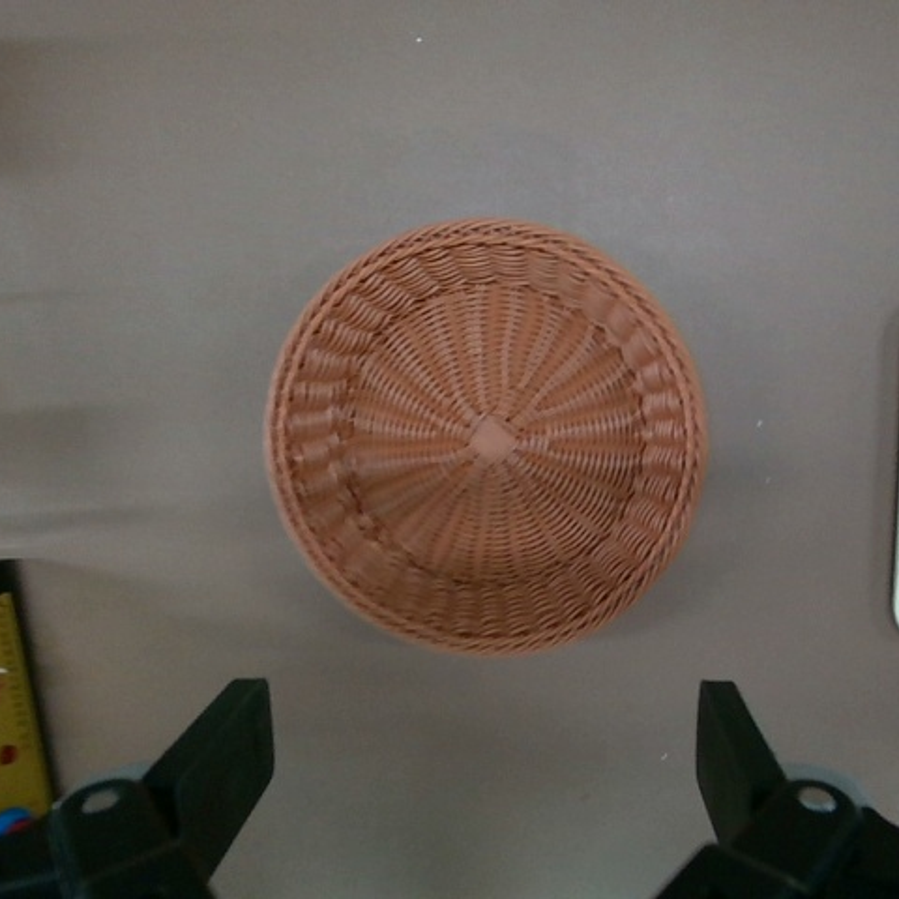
(1) Find the gripper displacement, left-right and up-down in the camera view, that aligns it with the basket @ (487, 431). In centimetres, please. Positive means left and up.
Solution: (+3, +1)
(2) How far forward until the jaws are level with the basket? In centimetres, please.
Solution: 37
